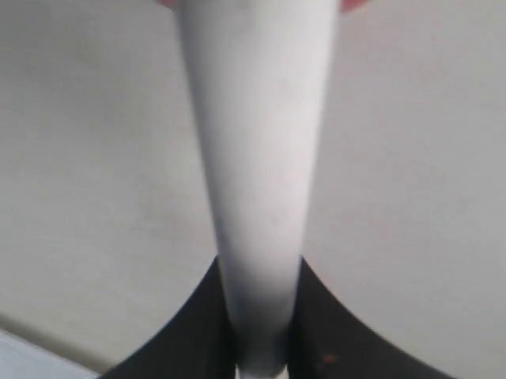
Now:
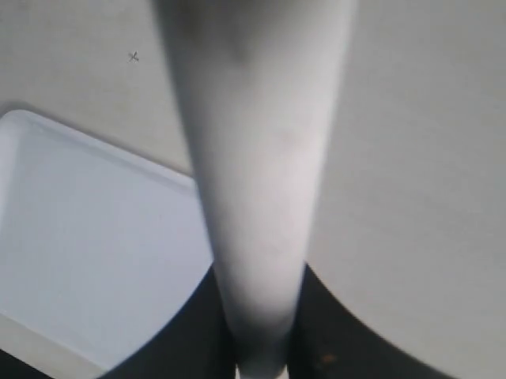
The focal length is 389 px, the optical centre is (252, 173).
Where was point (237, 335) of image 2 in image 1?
on the gripper
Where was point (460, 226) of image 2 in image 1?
out of view
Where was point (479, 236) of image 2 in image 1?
out of view
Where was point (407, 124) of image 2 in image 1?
hidden
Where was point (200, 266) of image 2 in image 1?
out of view
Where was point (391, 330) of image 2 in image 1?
out of view
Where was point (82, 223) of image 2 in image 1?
out of view
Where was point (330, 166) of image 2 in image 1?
hidden
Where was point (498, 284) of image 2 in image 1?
out of view
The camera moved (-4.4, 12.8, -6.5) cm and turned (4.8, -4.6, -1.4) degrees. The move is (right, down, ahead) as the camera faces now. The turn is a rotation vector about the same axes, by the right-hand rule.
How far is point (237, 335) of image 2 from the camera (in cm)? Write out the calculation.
Match in image 1: it moves with the camera, so can't triangulate
Depth ≈ 9.4 cm
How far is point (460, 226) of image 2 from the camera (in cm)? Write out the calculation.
Match in image 1: out of view, so can't triangulate
Depth ≈ 27.1 cm
